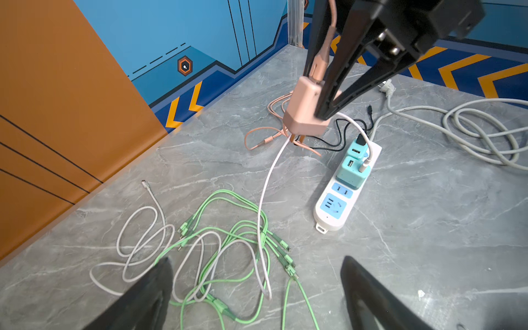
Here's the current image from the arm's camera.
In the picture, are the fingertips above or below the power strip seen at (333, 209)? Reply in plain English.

The fingertips appear below the power strip seen at (333, 209) in the picture.

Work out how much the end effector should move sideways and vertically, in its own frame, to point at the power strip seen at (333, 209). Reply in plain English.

Move the gripper 126 millimetres right and 119 millimetres down.

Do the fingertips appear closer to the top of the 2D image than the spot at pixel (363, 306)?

Yes.

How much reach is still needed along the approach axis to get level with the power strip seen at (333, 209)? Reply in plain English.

That'd be 181 millimetres.

